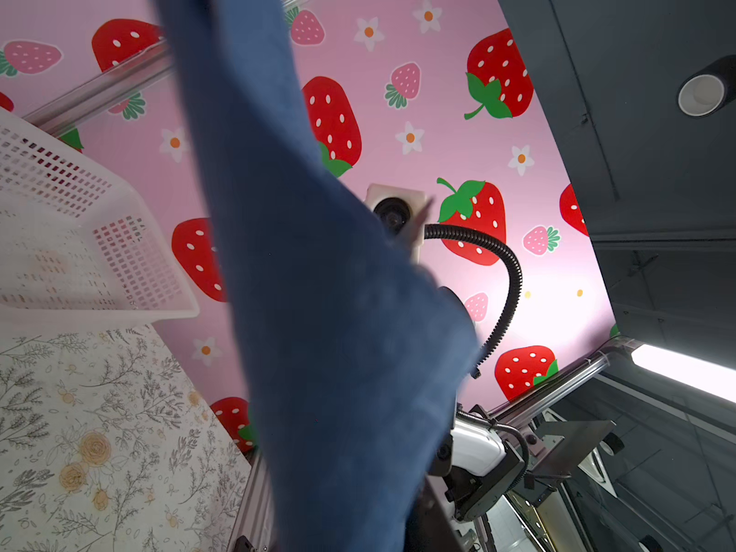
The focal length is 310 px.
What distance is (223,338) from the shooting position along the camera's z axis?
67.2 centimetres

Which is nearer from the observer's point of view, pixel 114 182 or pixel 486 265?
pixel 114 182

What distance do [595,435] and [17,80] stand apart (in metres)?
1.196

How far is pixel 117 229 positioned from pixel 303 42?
48.9cm

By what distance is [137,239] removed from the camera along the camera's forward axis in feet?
1.842

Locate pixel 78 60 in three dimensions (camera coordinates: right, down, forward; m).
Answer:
(-0.481, -0.334, 0.530)

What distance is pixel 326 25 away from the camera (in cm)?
64.6

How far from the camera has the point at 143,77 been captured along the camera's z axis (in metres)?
0.596

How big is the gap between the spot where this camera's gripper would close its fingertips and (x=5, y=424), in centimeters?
41.8

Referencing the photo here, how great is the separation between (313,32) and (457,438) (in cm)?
73.2

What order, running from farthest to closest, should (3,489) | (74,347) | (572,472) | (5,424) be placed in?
(572,472) > (74,347) > (5,424) > (3,489)

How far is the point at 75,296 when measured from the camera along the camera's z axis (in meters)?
0.456

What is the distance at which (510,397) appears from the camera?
2.586 ft

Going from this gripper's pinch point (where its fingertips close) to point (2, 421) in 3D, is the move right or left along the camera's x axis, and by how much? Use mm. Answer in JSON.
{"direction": "left", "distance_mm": 357}

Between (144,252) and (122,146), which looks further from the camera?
(122,146)

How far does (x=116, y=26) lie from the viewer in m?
0.518

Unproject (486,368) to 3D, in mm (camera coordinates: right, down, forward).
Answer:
(298, 221, 769)

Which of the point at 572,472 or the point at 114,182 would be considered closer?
the point at 114,182

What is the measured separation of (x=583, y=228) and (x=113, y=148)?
103.9 centimetres

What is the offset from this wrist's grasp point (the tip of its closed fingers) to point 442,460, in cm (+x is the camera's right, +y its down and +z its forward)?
(6.0, 8.3, 14.9)

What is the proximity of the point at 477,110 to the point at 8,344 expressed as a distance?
84.0 cm

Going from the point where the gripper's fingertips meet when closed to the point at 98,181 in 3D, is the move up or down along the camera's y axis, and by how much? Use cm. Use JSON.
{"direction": "up", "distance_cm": 19.9}

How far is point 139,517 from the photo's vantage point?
1.204 feet

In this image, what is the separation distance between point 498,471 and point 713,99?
176.8cm

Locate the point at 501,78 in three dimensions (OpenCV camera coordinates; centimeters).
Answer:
(29.3, -40.2, 69.6)

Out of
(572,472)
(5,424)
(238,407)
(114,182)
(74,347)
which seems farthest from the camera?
(238,407)

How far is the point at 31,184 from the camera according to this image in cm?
44.2
